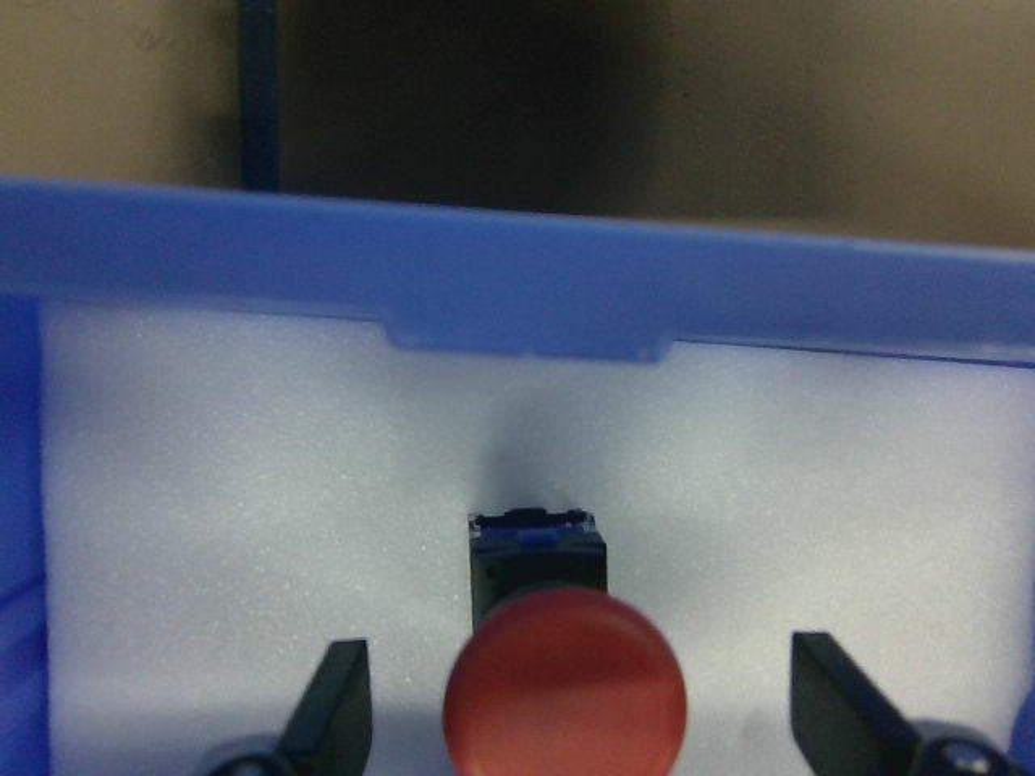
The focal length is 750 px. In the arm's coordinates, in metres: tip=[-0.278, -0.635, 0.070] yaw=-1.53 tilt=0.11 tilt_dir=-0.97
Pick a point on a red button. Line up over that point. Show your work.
Red button: pixel (566, 686)
Where the gripper would land: (576, 658)
Gap right in the image ≈ -0.006 m
Gap up in the image ≈ 0.007 m (measured parallel to the ground, though from here the point appears below the landing spot)
Image right, in the arm's axes = (cos(yaw), sin(yaw)) = (cos(-1.53), sin(-1.53)) = (0.041, -0.999)
Image up, in the arm's axes = (-sin(yaw), cos(yaw)) = (0.999, 0.041)
Move = gap right * image right + gap up * image up = -0.006 * (0.041, -0.999) + 0.007 * (0.999, 0.041) = (0.007, 0.006) m
Goal = tip + move = (-0.278, -0.635) + (0.007, 0.006) = (-0.271, -0.629) m
Length of the move = sqrt(0.007^2 + 0.006^2) = 0.009 m
Already lined up (within 0.02 m)? 0.009 < 0.02, so yes
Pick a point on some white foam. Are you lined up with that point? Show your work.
White foam: pixel (267, 480)
Where the gripper would land: (576, 658)
Gap right in the image ≈ -0.072 m
Gap up in the image ≈ 0.034 m
Image right, in the arm's axes = (cos(yaw), sin(yaw)) = (cos(-1.53), sin(-1.53)) = (0.041, -0.999)
Image up, in the arm's axes = (-sin(yaw), cos(yaw)) = (0.999, 0.041)
Move = gap right * image right + gap up * image up = -0.072 * (0.041, -0.999) + 0.034 * (0.999, 0.041) = (0.031, 0.073) m
Goal = tip + move = (-0.278, -0.635) + (0.031, 0.073) = (-0.247, -0.562) m
Length of the move = sqrt(0.031^2 + 0.073^2) = 0.079 m
Lined up (within 0.02 m)? 0.079 >= 0.02, so no
